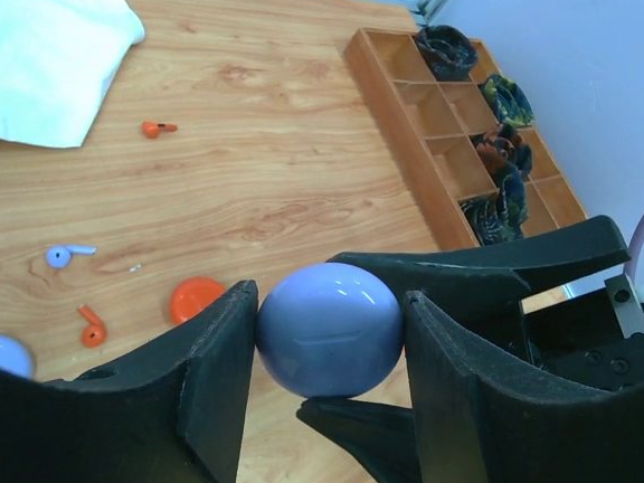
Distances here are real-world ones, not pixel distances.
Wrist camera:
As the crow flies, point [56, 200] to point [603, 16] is 69.2 cm.
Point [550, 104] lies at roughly 65.7 cm from the camera.
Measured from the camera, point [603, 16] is 57.9 cm away.
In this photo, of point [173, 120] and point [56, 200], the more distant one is point [173, 120].
